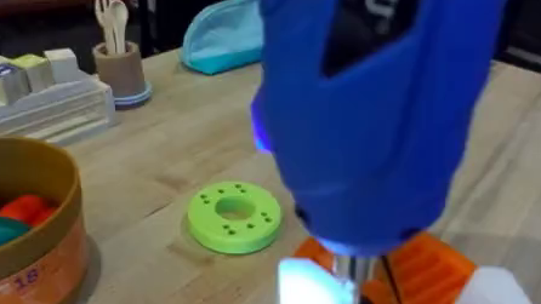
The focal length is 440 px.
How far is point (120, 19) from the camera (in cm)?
58.1
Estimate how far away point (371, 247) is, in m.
0.124
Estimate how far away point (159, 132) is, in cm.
55.0
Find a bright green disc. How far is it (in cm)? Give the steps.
Pixel: (234, 212)
Opposite edges: (187, 218), (280, 218)
Size in the image = 280 - 187 = 93 px
True size: about 8.6 cm
Depth = focal length * true size / size in the image = 440 * 8.6 / 93 = 40.7 cm
